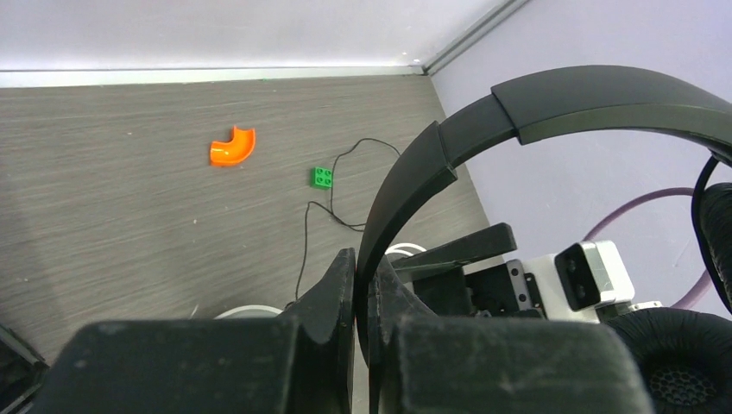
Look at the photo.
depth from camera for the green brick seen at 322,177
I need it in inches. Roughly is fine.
25 in

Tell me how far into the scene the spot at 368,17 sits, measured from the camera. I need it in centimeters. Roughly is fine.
64 cm

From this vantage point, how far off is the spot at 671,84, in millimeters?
82 mm

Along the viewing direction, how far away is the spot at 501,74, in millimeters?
828 mm

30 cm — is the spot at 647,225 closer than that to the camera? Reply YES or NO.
NO

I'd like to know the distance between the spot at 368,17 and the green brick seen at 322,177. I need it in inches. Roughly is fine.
11 in

